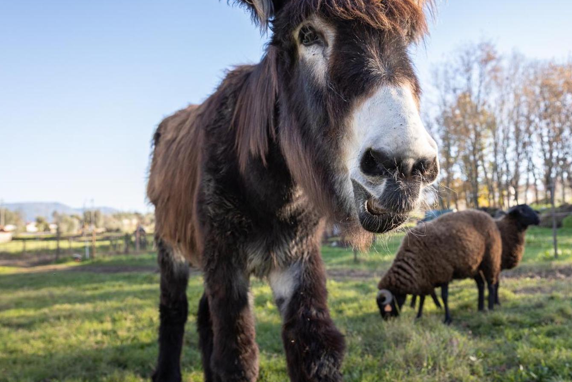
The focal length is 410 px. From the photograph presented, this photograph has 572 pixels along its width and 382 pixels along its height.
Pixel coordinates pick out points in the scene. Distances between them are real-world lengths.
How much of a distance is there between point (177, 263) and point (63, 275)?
53.3 ft

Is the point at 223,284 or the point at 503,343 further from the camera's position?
the point at 503,343

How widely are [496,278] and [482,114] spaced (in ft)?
19.3

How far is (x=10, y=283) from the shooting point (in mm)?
16520

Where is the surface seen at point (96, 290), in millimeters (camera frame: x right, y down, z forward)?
(-5267, 2792, 12473)

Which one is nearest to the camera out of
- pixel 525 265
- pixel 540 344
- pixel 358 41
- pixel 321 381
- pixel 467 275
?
pixel 358 41

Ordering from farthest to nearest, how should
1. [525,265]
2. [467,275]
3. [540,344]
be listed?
1. [525,265]
2. [467,275]
3. [540,344]

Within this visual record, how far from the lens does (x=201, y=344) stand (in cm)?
398

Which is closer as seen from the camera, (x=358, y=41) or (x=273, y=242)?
(x=358, y=41)

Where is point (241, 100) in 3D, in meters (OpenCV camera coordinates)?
(-0.29, -0.60, 2.79)

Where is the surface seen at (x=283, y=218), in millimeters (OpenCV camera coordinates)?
(-8, 167, 2550)

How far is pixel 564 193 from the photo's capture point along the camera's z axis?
1209cm

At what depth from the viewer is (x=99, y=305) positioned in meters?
9.56

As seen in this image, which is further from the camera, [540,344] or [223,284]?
[540,344]

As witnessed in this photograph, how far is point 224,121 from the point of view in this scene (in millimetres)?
2925

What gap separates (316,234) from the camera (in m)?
2.70

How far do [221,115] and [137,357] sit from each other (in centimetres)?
389

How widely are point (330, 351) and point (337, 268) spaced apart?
36.3ft

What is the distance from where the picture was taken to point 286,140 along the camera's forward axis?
2134 mm

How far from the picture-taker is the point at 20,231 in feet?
200

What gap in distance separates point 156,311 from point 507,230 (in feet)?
23.7

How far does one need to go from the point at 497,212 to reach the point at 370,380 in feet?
27.8

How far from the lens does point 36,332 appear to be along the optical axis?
7.53 meters
